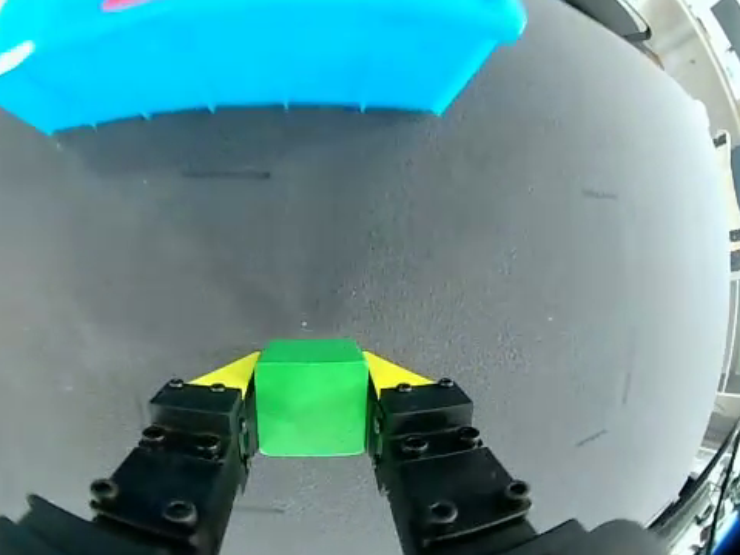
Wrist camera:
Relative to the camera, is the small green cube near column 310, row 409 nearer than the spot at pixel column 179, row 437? No
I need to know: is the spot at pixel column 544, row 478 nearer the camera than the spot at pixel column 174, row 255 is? No
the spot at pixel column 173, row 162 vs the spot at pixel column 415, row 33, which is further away spot at pixel column 173, row 162
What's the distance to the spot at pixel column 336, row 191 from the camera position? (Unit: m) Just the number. 0.126
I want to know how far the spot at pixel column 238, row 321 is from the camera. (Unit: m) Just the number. 0.119
